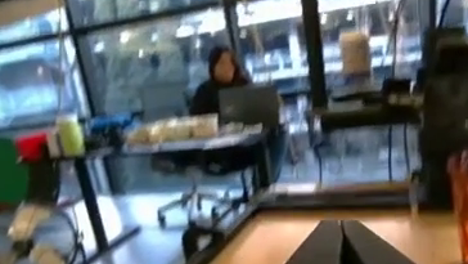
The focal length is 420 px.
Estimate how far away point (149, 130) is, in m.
2.498
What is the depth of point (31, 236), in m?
2.501
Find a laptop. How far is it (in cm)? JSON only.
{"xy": [248, 104], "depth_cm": 247.6}
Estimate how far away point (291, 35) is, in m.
3.360
